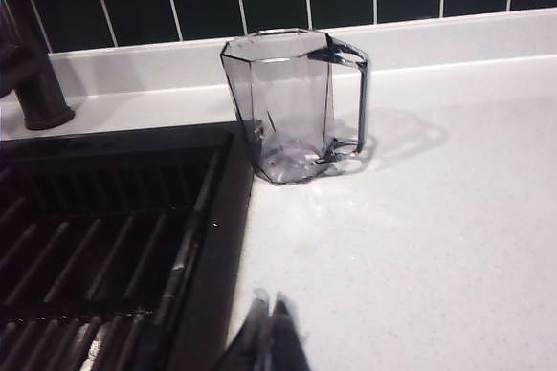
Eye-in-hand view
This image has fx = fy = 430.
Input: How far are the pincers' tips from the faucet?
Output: The Euclidean distance from the gripper fingertips to the faucet is 17.2 inches.
